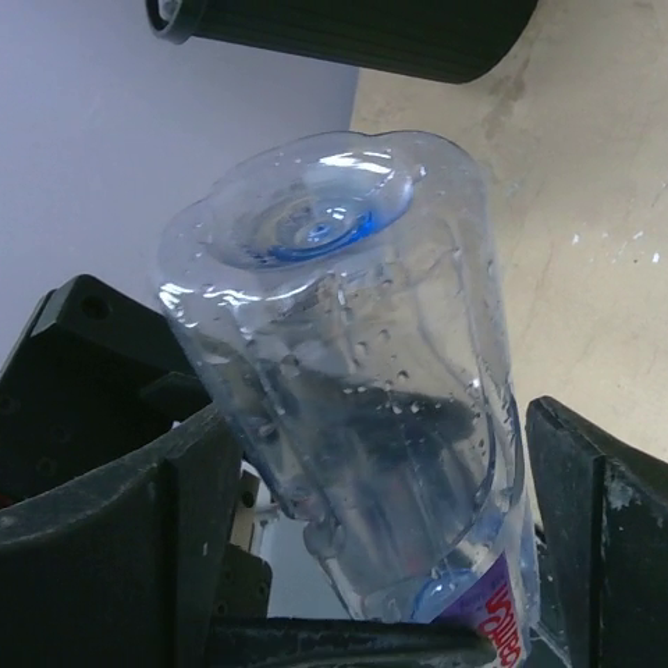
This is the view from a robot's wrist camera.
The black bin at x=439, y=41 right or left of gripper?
Right
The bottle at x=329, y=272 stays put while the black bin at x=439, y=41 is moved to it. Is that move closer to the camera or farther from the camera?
Closer
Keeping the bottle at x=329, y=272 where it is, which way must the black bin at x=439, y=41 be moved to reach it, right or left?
Left
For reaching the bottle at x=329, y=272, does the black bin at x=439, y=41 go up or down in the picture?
Down
